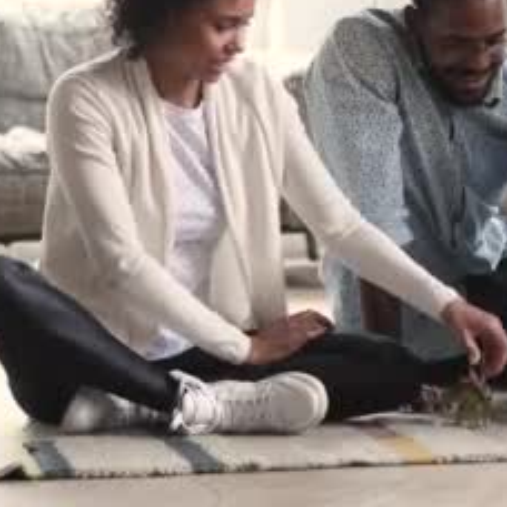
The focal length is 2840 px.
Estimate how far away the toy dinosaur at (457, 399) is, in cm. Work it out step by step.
Opposite edges: (421, 399), (492, 399)
Real span ≈ 11.3 cm
Span in pixels = 492 − 421 = 71 px
Distance from the camera = focal length × real span ÷ span in pixels = 2840 × 11.3 ÷ 71 = 452.0 cm
